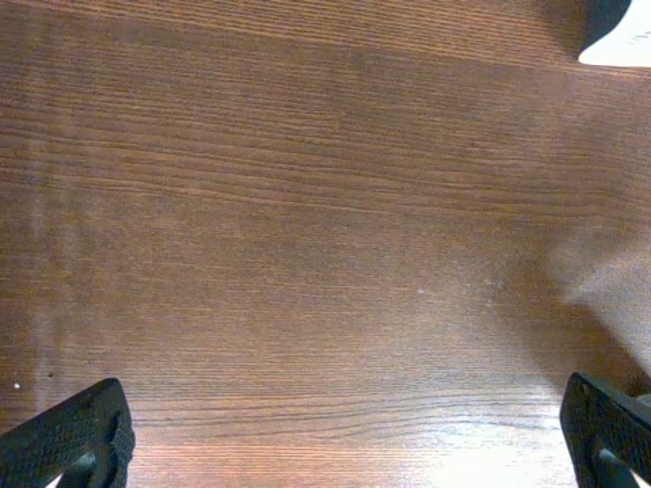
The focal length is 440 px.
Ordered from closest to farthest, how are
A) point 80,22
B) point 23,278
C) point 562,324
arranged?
point 80,22, point 23,278, point 562,324

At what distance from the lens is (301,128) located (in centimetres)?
28.6

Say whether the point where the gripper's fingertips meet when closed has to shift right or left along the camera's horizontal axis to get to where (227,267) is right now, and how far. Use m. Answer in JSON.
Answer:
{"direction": "left", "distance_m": 0.069}

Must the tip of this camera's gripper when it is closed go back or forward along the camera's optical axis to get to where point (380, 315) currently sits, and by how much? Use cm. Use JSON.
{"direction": "forward", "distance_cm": 21.5}

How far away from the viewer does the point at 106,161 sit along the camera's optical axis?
0.282 meters

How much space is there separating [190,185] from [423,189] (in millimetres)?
154

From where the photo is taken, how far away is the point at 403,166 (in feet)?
0.966

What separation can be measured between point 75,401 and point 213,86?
9.29 inches

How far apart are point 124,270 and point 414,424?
23.2 cm

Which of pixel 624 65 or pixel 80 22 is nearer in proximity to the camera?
pixel 80 22

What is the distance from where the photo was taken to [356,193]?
0.295 m

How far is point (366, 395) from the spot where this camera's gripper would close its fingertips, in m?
0.238

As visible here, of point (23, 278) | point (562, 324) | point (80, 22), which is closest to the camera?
point (80, 22)

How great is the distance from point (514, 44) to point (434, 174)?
0.102m

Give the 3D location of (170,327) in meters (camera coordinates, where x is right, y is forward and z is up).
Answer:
(-0.104, 0.301, -0.056)

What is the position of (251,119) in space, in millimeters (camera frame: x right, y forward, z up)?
(-47, 283, 79)

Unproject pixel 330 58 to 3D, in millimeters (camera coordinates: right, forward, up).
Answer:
(3, 281, 118)

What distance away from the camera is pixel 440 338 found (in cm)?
31.6

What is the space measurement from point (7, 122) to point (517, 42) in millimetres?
326

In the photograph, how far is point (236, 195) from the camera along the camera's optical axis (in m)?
0.290

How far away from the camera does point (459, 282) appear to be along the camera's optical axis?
310 millimetres

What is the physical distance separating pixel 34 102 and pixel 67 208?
0.214 feet

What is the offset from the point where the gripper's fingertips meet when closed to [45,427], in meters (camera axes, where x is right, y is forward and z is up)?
(-0.050, -0.022, 0.004)

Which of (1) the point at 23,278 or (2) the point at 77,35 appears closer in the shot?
(2) the point at 77,35

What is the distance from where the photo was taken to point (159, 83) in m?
0.276

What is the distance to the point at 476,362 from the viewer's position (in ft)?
1.053

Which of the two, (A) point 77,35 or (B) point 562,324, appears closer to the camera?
(A) point 77,35
